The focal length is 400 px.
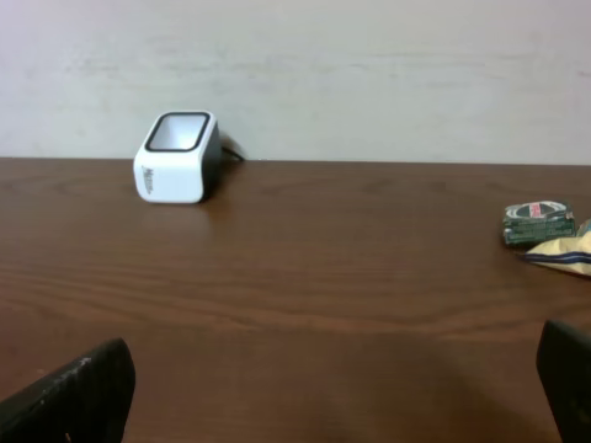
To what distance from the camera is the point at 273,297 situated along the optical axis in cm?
35.9

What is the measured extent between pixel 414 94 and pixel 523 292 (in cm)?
31.4

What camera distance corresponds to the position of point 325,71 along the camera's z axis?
0.55m

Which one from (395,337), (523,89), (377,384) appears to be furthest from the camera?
(523,89)

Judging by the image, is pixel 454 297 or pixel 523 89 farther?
pixel 523 89

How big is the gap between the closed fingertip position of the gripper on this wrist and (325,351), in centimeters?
21.8

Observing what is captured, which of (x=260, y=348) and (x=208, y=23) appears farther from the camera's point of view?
(x=208, y=23)

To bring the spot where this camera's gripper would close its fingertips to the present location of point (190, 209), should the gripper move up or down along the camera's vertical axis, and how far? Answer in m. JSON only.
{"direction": "up", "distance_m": 0.049}

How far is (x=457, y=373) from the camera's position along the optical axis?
275 millimetres

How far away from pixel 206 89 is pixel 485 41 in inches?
15.24

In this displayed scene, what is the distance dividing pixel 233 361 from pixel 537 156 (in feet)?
1.67

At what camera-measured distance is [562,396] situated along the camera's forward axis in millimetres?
80

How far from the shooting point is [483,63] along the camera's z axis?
19.87 inches

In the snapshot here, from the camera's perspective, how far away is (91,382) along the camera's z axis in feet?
0.26

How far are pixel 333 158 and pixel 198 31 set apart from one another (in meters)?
0.26

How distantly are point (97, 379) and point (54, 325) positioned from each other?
0.32 metres

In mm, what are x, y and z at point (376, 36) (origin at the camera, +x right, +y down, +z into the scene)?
(106, -242, 513)

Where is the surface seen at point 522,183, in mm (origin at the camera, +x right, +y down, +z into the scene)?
(304, -50, 512)

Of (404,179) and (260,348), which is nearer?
(260,348)

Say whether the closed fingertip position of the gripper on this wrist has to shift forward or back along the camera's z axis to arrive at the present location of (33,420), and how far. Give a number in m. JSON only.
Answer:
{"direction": "back", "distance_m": 0.029}

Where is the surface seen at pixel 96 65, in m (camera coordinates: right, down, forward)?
(-0.289, -0.228, 0.600)

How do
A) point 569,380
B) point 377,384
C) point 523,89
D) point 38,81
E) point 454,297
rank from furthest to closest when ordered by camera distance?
point 38,81, point 523,89, point 454,297, point 377,384, point 569,380

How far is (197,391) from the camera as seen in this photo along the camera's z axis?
0.923ft

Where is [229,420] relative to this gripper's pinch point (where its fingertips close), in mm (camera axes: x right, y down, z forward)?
(-49, 94, 166)

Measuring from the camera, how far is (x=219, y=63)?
1.860ft

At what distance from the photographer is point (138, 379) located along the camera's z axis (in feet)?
0.31

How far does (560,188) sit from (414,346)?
0.35 m
